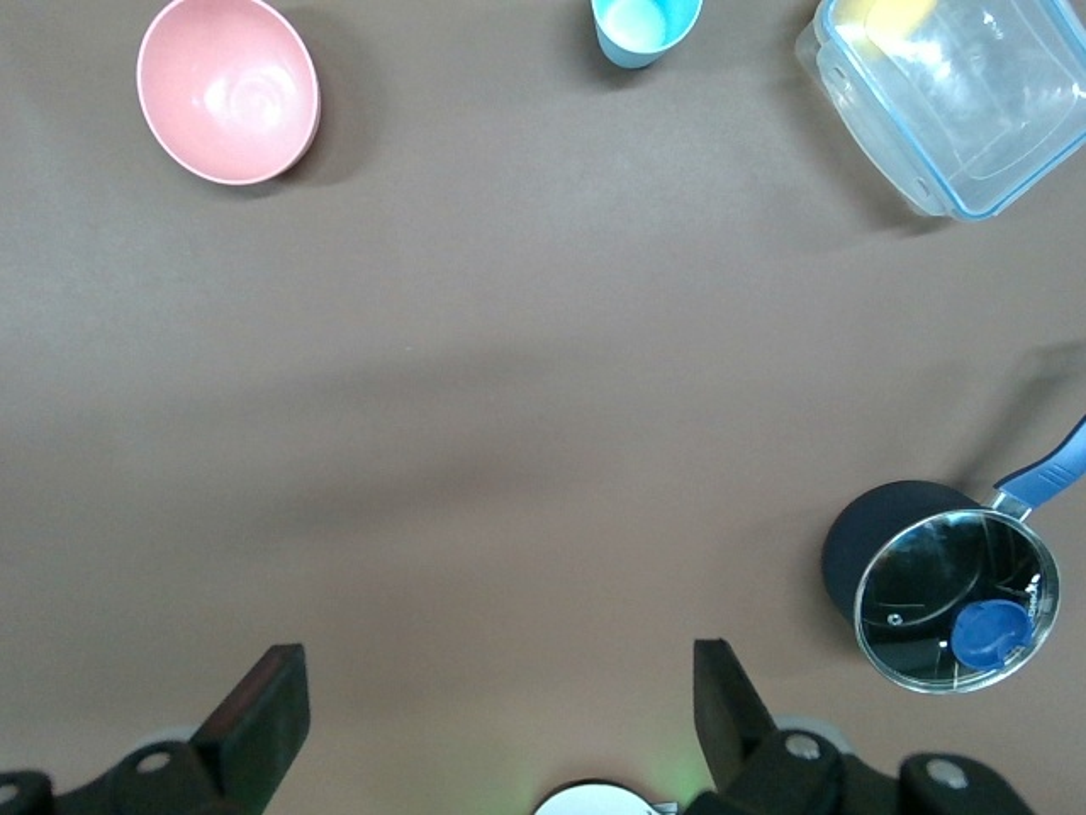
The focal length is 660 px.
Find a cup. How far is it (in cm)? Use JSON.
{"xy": [643, 28], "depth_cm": 52.1}
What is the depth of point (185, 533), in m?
0.631
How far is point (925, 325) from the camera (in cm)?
57.3
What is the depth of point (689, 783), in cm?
68.8
